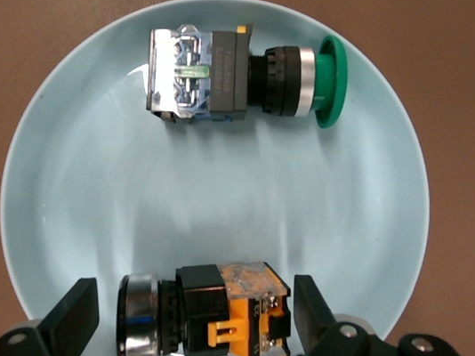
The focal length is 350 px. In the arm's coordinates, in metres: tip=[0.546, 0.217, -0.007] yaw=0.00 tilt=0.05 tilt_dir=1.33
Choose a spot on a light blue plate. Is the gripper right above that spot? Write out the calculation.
Light blue plate: pixel (114, 190)
Going straight down, the gripper lands at: (197, 284)
Offset right in the picture ≈ -0.039 m
Offset up in the picture ≈ 0.046 m
Picture right, in the arm's axes = (cos(yaw), sin(yaw)) = (cos(0.00), sin(0.00)) = (1.000, 0.000)
Picture up, in the arm's axes = (-sin(yaw), cos(yaw)) = (0.000, 1.000)
Move = offset right × picture right + offset up × picture up = -0.039 × (1.000, 0.000) + 0.046 × (0.000, 1.000) = (-0.039, 0.046) m
Target = tip + move = (0.546, 0.217) + (-0.039, 0.046) = (0.507, 0.263) m
Distance to move = √((-0.039)² + 0.046²) = 0.060 m
Lined up (within 0.02 m)? 0.060 ≥ 0.02, so no
